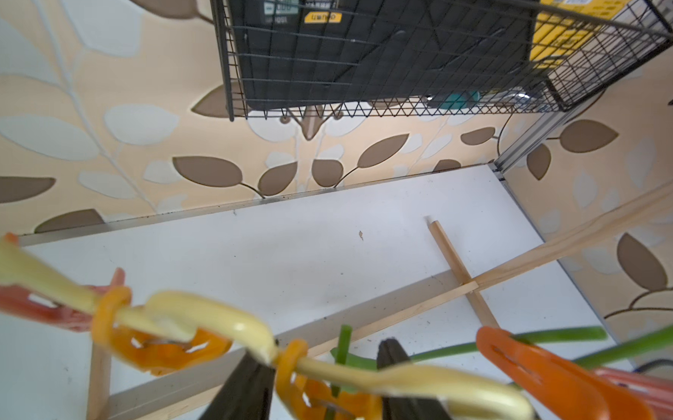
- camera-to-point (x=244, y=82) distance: 140 mm
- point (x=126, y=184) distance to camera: 380 mm
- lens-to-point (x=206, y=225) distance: 453 mm
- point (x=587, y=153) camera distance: 596 mm
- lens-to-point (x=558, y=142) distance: 642 mm
